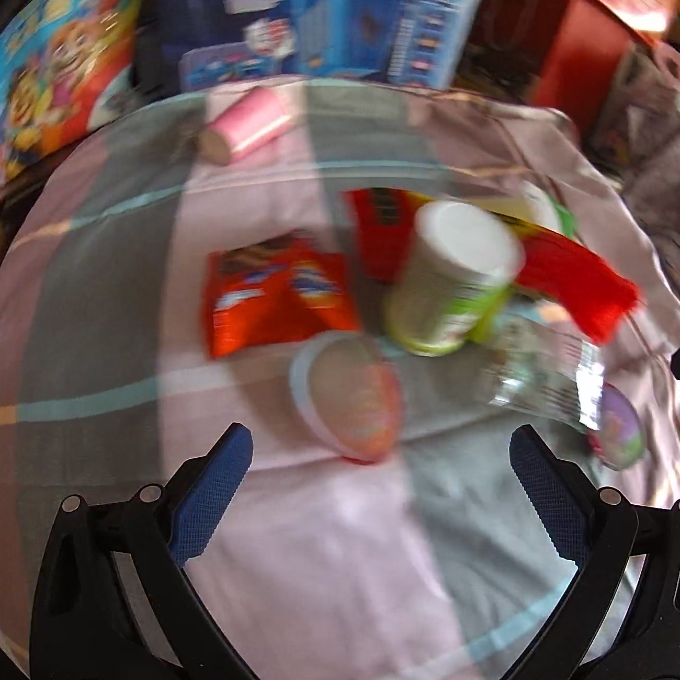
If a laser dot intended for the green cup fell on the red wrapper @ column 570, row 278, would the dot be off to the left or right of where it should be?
right
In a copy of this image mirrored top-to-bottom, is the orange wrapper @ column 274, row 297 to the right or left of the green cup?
left
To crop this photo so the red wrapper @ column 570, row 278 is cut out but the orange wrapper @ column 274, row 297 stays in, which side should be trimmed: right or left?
right
